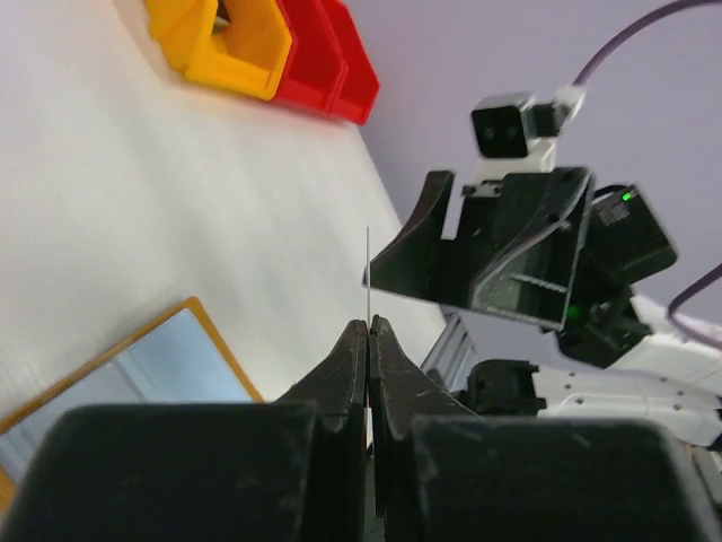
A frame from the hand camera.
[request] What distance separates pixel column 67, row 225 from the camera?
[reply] 27.9 cm.
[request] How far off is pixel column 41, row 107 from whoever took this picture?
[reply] Looks like 29.2 cm.
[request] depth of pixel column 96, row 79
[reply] Somewhere near 33.7 cm.
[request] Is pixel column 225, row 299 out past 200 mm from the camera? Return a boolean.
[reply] True
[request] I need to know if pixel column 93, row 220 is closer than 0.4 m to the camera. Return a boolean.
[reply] True
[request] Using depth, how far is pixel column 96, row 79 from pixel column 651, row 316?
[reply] 50.9 cm
